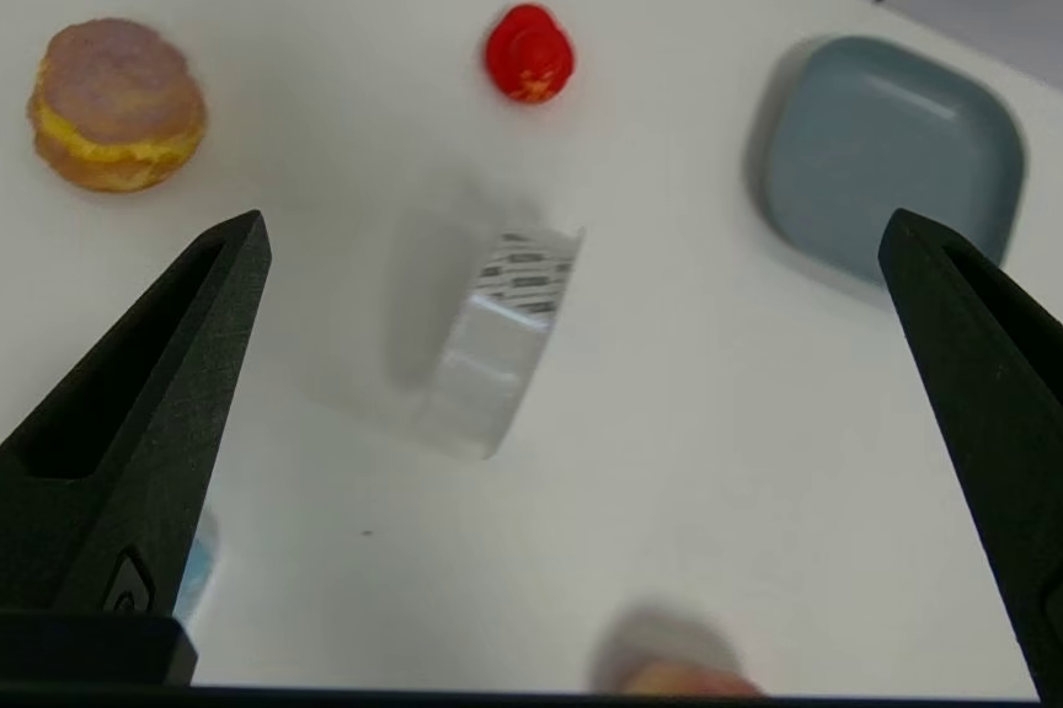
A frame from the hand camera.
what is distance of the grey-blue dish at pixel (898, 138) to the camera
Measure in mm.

Close to 443 mm.

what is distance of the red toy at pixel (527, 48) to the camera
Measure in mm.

Close to 404 mm.

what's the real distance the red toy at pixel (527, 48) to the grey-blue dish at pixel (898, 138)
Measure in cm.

22 cm

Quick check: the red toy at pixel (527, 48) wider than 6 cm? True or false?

False.

